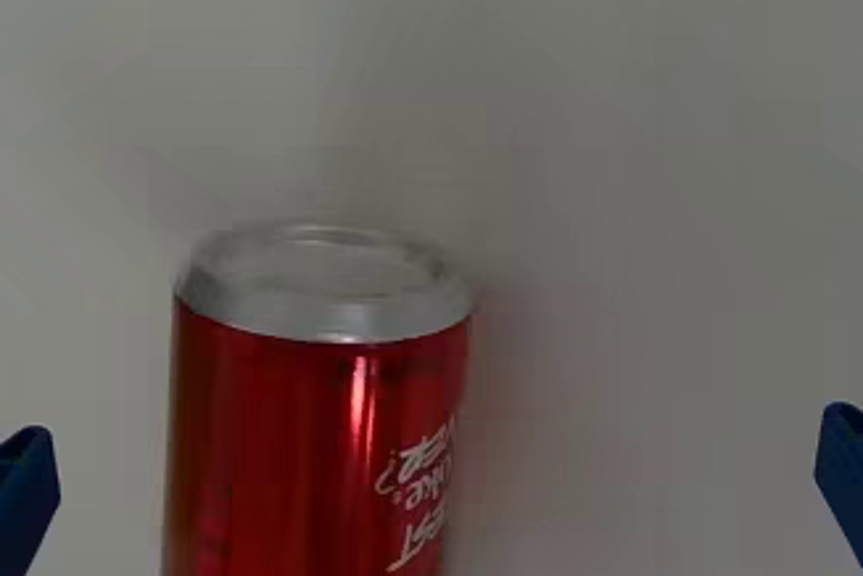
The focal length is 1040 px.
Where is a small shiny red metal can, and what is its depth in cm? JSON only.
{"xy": [315, 542], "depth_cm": 16.7}
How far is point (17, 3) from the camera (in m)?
0.241
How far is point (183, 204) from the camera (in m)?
0.227
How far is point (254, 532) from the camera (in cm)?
16.8
